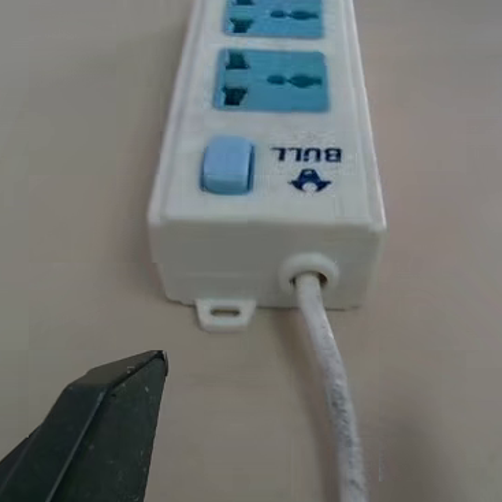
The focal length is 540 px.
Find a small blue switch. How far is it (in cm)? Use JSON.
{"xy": [225, 167], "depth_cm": 12.7}
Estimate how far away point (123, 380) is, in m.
0.081
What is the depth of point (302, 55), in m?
0.162
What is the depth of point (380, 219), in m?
0.125
